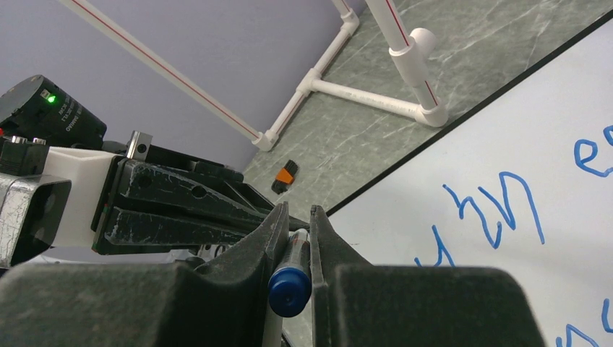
**In this picture, how far from the camera is the surface at x=539, y=229 in centimeters? Format: JSON**
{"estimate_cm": 25.9}

**In this picture, how far from the camera is the surface at x=413, y=49 in centimeters? Format: JSON**
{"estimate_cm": 38.6}

**In this picture, how far from the camera is the surface at x=405, y=225 in centimeters? Format: JSON**
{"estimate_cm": 29.9}

**In this picture, how far from the camera is the surface at x=589, y=63 in centimeters? Format: JSON**
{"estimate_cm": 24.9}

**In this picture, how far from the camera is the surface at x=358, y=103 in centimeters? Format: JSON**
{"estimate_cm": 65.5}

**In this picture, how far from the camera is the surface at x=224, y=127 in centimeters? Format: JSON**
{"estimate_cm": 75.0}

**Is the gap between the camera and the surface at x=396, y=160 smaller than 30 cm? Format: JSON**
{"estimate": false}

